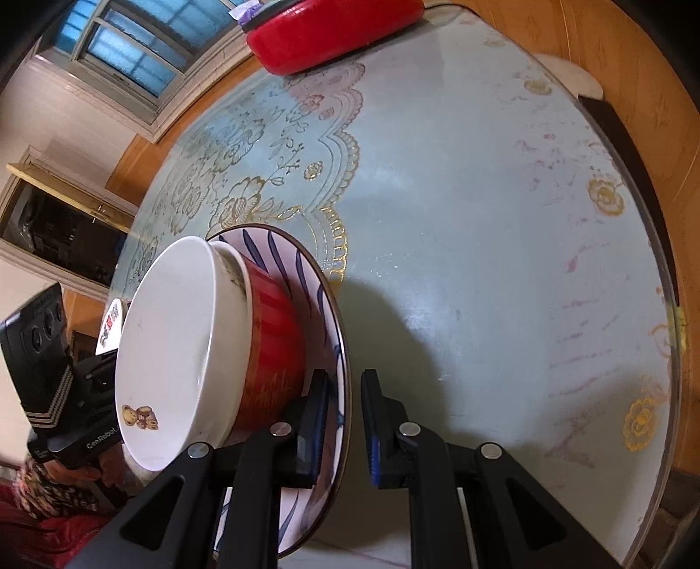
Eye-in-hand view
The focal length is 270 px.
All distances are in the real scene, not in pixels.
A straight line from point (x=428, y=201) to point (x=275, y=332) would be 116 mm long.
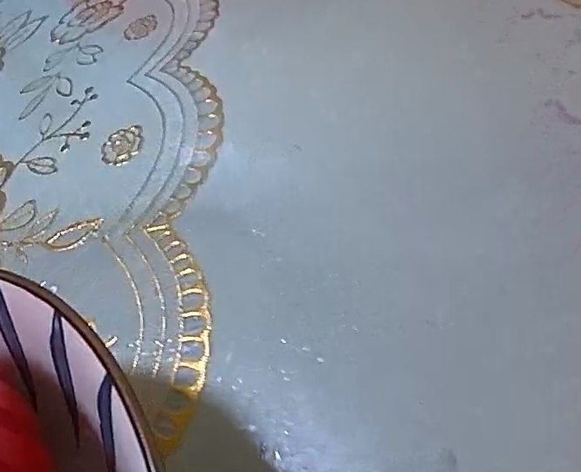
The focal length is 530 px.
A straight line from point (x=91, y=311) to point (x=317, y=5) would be 170 mm long.
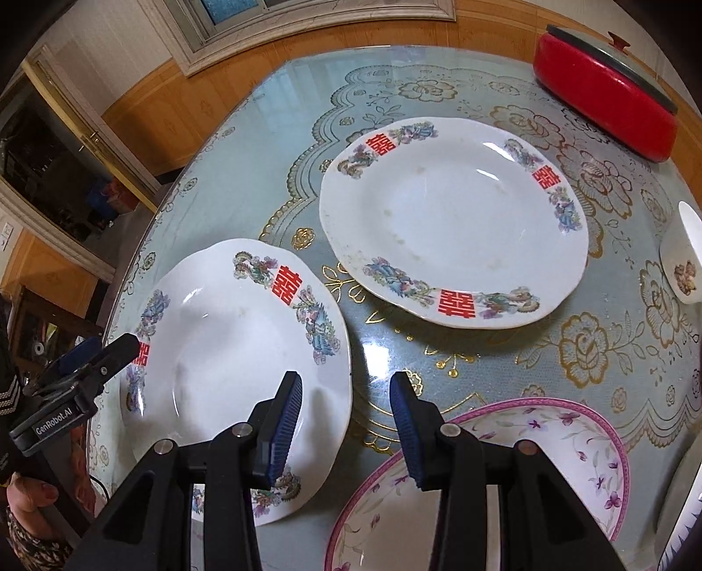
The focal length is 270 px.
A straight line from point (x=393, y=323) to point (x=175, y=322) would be 171 mm long.
